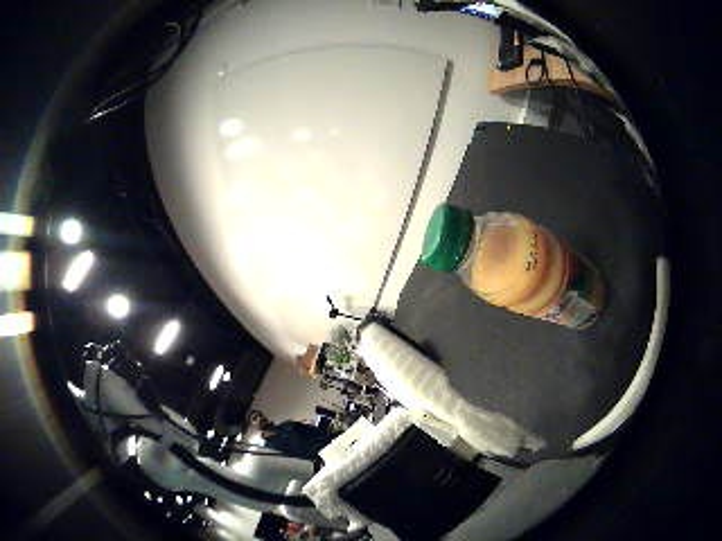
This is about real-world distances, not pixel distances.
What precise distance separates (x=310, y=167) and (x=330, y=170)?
114mm

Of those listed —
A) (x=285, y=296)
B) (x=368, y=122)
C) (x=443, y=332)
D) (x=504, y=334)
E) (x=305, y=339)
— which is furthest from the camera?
(x=305, y=339)

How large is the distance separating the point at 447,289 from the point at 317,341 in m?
2.513

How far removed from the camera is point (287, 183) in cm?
88.5

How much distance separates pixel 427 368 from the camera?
1.190 feet

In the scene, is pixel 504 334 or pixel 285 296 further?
pixel 285 296

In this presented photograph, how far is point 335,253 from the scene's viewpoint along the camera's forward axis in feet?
3.833

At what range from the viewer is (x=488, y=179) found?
0.351 metres

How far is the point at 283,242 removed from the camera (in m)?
1.240

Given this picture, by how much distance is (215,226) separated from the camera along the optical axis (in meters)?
1.369

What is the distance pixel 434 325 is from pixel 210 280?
133.25 inches

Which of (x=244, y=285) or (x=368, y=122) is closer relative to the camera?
(x=368, y=122)

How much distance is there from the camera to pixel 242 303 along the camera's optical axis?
252.9 centimetres

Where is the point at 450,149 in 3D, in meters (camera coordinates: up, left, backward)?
(0.473, -0.377, -0.558)

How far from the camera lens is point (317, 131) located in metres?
0.648

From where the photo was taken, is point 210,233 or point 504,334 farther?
point 210,233

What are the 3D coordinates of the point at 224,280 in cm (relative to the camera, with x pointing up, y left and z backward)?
(-21.1, 196.9, -216.7)

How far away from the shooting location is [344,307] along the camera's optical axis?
1.616 m

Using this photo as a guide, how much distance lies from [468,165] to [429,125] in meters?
0.217

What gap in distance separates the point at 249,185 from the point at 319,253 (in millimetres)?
674

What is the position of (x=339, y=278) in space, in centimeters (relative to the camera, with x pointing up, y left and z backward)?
(-9.3, 13.5, -133.6)

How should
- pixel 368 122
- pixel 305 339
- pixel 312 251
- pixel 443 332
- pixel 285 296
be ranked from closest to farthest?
pixel 443 332, pixel 368 122, pixel 312 251, pixel 285 296, pixel 305 339

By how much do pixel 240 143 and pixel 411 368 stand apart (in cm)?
134.2
